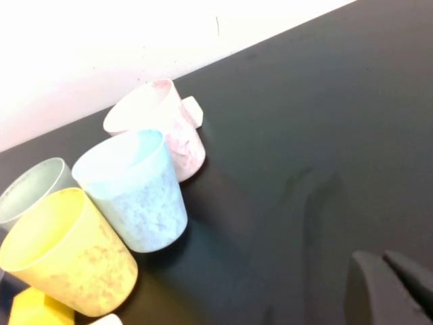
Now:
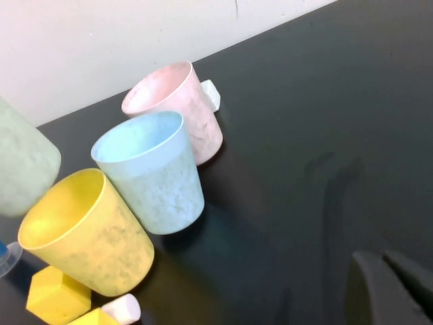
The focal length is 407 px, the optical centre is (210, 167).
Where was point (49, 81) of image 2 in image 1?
[33, 99]
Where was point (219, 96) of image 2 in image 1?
[202, 112]
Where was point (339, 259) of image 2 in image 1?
[319, 274]
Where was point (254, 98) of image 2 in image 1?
[236, 114]
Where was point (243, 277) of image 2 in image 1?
[226, 294]
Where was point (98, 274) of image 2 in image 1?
[80, 294]
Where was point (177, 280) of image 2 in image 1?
[160, 298]
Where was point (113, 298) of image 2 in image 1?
[96, 318]
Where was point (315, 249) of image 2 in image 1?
[296, 264]
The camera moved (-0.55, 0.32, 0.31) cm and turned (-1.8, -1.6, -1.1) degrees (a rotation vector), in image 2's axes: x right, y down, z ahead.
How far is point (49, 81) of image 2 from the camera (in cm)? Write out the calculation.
Same point in image 1: (33, 99)
Lens distortion: small
With the camera's turn undone = (33, 99) rotated by (1.8, 1.6, 1.1) degrees = (47, 83)
Parallax in x = 47 - 49 = -2 px, too small to triangulate
Estimated depth ~ 65.0 cm
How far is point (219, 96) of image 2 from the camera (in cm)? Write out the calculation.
Same point in image 1: (202, 112)
Lens distortion: small
With the camera's turn undone = (202, 112) rotated by (1.8, 1.6, 1.1) degrees = (215, 99)
Parallax in x = 215 - 219 = -4 px, too small to triangulate
Estimated depth ~ 48.8 cm
